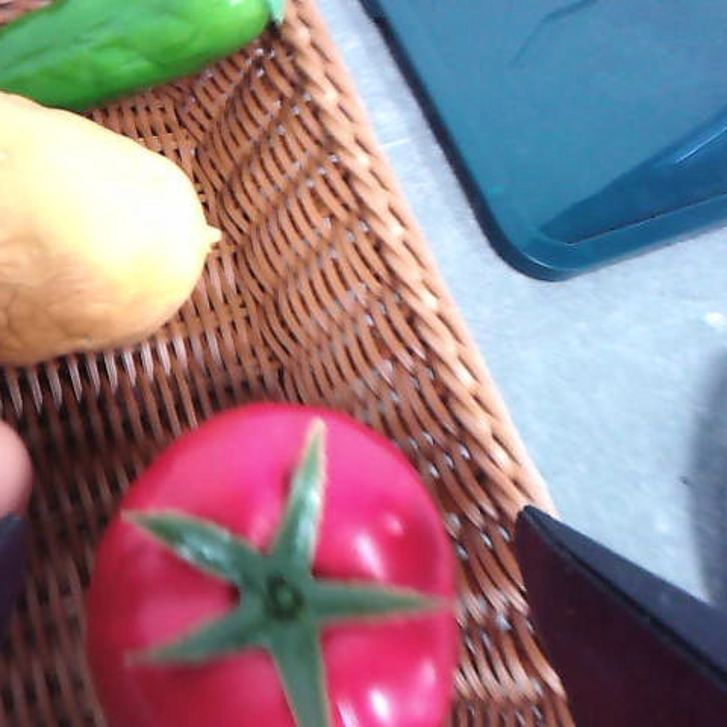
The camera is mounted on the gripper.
Given the green pepper at (82, 46) and the tomato at (277, 582), the closer one to the gripper is the tomato.
